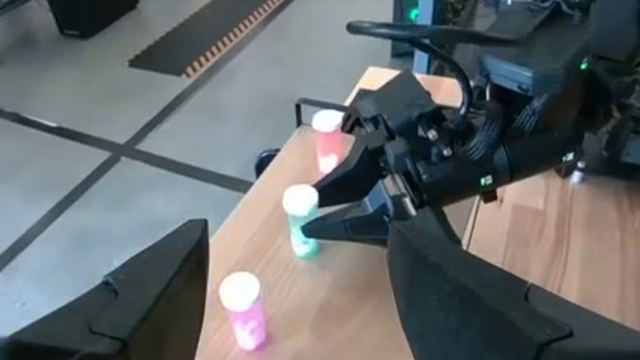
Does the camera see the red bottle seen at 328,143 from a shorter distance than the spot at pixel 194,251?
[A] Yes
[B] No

[B] No

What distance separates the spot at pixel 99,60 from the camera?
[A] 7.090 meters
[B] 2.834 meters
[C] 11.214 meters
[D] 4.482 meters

[B] 2.834 meters

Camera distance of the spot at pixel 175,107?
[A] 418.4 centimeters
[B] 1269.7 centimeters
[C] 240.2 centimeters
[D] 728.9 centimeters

[C] 240.2 centimeters

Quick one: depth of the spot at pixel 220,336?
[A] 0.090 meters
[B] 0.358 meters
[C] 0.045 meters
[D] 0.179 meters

[B] 0.358 meters

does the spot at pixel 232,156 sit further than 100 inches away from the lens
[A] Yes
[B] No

[B] No

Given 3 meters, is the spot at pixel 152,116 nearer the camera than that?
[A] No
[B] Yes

[B] Yes

